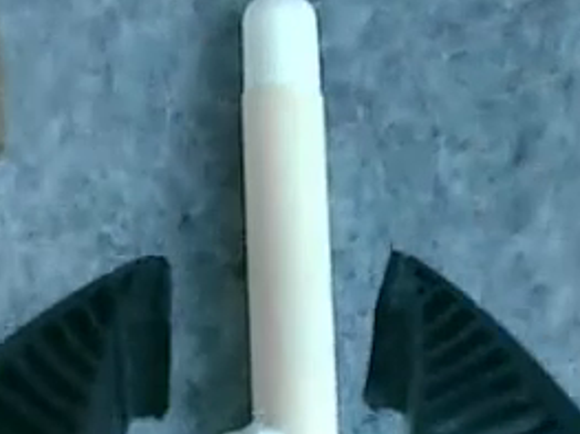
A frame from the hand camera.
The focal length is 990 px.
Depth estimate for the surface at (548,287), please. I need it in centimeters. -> 16.3
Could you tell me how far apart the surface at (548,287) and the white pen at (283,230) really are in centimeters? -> 4.6
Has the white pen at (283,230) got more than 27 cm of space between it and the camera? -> no
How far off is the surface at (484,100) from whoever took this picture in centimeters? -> 16.2
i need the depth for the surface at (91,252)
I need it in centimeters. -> 14.9
